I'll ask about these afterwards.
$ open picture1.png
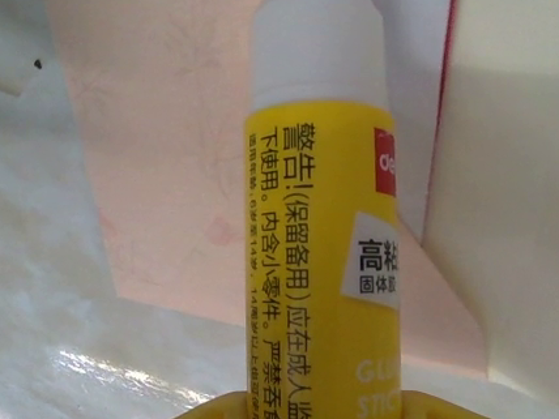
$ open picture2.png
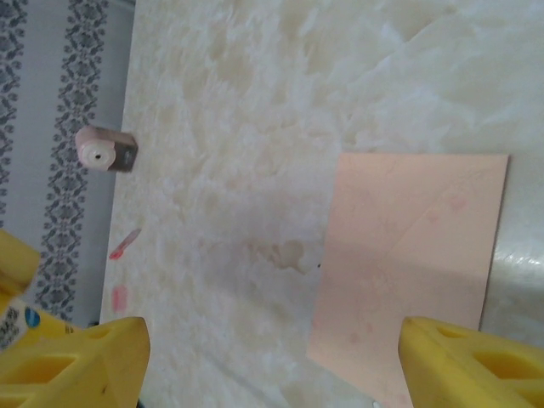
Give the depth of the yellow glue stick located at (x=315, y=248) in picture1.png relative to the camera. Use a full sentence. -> From the lens, the yellow glue stick located at (x=315, y=248) in picture1.png is about 7.5cm away.
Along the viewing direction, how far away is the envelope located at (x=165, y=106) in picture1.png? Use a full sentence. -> From where the picture was taken, the envelope located at (x=165, y=106) in picture1.png is about 12.2cm away.
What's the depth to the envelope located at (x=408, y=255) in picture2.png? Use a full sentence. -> The camera depth at the envelope located at (x=408, y=255) in picture2.png is 20.7cm.
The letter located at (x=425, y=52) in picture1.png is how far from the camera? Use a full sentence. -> By my estimate, the letter located at (x=425, y=52) in picture1.png is 9.3cm from the camera.
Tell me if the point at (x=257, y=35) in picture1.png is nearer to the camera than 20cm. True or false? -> True.
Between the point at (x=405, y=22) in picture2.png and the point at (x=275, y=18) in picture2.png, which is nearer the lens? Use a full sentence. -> Out of the point at (x=275, y=18) in picture2.png and the point at (x=405, y=22) in picture2.png, closest to the camera is the point at (x=405, y=22) in picture2.png.
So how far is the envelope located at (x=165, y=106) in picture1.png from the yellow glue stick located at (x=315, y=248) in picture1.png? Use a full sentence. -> From the envelope located at (x=165, y=106) in picture1.png to the yellow glue stick located at (x=315, y=248) in picture1.png it is 6.4cm.
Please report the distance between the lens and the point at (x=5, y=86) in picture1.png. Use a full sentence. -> The picture puts the point at (x=5, y=86) in picture1.png at a depth of 14.0cm.
